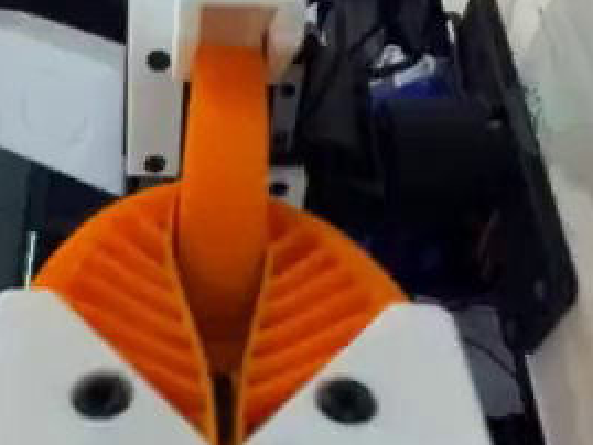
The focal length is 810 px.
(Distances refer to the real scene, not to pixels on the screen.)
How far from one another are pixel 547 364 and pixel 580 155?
0.339ft

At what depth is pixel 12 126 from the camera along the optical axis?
0.328m

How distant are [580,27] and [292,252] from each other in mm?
275

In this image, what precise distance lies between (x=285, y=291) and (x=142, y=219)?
3.2cm

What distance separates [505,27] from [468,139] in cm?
8.8

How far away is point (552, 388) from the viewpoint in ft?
1.319

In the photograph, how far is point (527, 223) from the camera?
404 millimetres

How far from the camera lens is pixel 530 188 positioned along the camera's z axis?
402 millimetres

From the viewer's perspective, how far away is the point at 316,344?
13.5 centimetres

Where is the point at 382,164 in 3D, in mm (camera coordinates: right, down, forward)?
(43, -30, 421)

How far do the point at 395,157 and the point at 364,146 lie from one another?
0.018 metres

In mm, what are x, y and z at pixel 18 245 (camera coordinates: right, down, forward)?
(-1376, 117, 3875)

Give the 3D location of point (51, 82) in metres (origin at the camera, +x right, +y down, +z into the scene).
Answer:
(-0.098, -0.056, 0.314)

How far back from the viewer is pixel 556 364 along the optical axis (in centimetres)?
40.0

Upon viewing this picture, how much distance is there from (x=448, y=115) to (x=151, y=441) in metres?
0.339

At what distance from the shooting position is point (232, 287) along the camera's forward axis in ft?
0.492

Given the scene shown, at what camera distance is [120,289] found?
14.0 centimetres

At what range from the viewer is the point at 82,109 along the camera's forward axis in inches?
12.33
